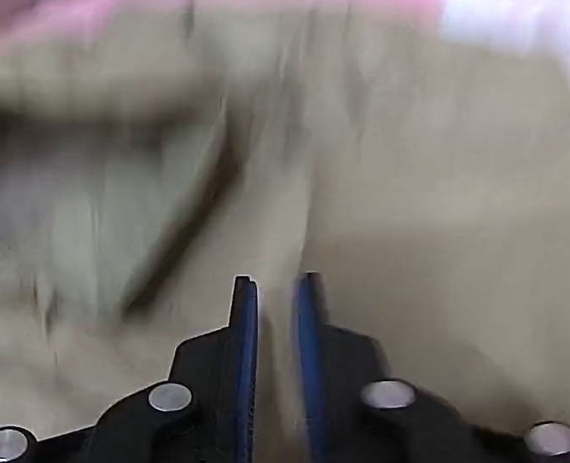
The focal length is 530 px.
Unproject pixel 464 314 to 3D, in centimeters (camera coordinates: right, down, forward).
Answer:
(4.3, 2.1, 12.2)

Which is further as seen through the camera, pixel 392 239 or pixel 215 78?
pixel 215 78

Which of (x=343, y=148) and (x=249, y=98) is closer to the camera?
(x=343, y=148)

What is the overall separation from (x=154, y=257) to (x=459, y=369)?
10.0 cm

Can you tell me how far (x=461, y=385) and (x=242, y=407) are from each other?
5.7cm

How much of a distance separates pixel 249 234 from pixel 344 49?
74 millimetres

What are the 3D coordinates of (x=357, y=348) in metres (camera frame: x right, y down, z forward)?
(0.013, 0.022, 0.097)

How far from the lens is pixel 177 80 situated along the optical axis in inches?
7.00

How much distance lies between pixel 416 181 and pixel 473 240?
0.079 feet

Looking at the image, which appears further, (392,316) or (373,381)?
(392,316)

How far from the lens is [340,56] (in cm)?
17.6

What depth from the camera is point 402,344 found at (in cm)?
12.4

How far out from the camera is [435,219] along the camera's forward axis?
136 mm

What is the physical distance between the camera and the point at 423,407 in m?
0.077

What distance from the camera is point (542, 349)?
0.112 metres

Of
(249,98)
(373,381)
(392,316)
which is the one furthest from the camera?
(249,98)

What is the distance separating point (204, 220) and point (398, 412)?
0.353 feet

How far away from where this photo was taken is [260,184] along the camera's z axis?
0.540 ft

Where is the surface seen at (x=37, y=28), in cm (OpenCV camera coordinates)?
(-19.4, -15.4, 35.7)

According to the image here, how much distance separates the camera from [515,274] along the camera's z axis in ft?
0.401

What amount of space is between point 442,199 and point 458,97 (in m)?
0.037

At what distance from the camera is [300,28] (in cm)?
18.5

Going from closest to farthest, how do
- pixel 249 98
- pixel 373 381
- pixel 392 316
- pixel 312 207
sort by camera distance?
pixel 373 381
pixel 392 316
pixel 312 207
pixel 249 98
